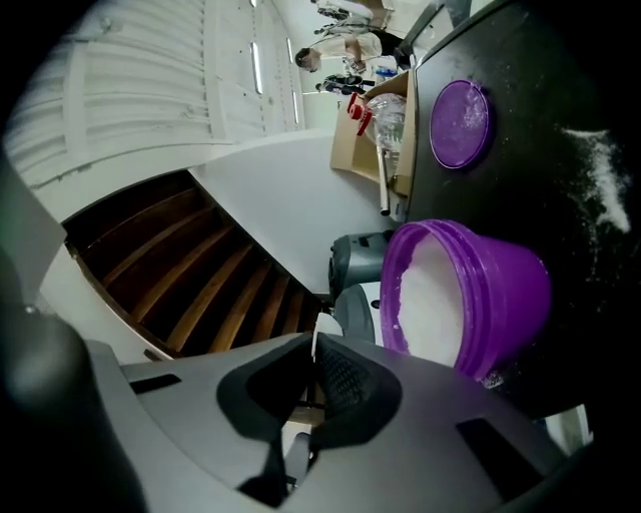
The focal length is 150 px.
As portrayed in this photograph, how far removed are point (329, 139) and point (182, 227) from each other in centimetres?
136.0

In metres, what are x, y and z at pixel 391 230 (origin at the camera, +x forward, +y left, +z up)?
(1.236, -0.653, 0.257)

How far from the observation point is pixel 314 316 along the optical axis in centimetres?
177.7

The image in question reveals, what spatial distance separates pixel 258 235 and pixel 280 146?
87.8 centimetres

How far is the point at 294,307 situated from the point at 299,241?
71.9cm

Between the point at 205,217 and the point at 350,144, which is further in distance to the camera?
the point at 205,217

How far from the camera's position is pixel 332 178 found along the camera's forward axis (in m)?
1.20

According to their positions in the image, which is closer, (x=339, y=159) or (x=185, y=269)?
(x=185, y=269)

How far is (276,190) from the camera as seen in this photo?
1.28 metres

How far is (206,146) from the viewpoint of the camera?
1167mm

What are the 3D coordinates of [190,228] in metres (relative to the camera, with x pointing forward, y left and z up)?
(1.021, 1.032, 0.257)

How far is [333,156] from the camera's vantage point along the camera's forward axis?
107.9cm

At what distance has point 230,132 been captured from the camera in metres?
1.64

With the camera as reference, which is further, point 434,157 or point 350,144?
point 350,144

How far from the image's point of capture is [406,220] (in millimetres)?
435

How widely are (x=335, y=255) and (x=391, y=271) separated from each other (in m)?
0.92

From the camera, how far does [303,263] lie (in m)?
1.68

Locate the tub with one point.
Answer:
(471, 296)
